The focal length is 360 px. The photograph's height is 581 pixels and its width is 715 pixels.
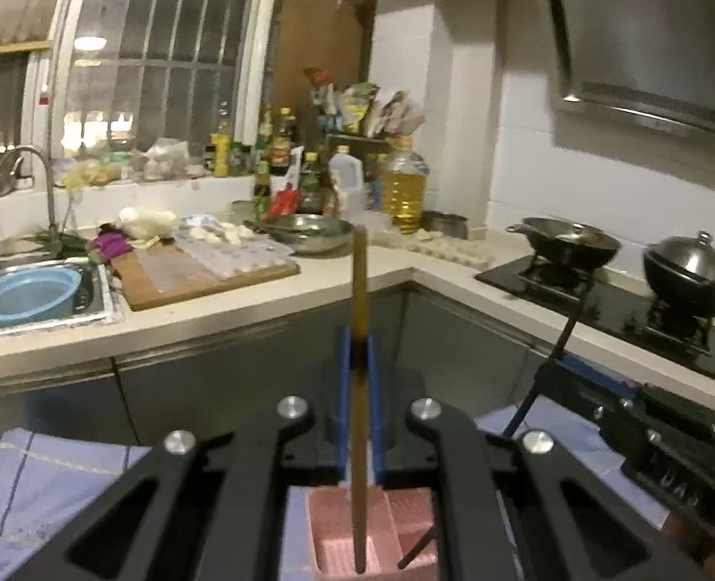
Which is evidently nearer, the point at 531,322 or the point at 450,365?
the point at 531,322

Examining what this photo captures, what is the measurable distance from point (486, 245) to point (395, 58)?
776 mm

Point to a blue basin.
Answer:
(30,294)

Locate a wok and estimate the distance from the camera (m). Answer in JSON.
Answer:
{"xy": [571, 242], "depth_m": 0.757}

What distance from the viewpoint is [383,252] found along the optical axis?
101.8 centimetres

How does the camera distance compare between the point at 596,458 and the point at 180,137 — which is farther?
the point at 180,137

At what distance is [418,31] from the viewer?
1.05 meters

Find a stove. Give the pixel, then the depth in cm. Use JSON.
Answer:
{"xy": [613, 311], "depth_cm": 74.5}

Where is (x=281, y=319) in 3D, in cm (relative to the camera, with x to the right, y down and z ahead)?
(-15.2, 5.9, 71.5)

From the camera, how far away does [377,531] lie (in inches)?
12.48

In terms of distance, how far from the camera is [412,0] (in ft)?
3.34

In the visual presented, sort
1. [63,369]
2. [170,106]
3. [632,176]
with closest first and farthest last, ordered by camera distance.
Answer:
[63,369], [632,176], [170,106]

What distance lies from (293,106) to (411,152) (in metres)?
0.46

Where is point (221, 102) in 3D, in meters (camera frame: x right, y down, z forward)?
(-0.515, -0.692, 1.146)

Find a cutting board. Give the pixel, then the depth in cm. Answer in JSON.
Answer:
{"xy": [198, 277], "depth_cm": 68.0}

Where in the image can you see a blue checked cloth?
(30, 497)

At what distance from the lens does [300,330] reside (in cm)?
75.7

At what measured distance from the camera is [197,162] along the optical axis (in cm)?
105.0

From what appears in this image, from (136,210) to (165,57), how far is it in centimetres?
61.8

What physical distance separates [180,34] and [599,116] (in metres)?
1.49

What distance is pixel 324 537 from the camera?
1.138ft

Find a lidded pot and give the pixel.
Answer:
[691,277]

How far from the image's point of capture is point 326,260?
2.976 feet
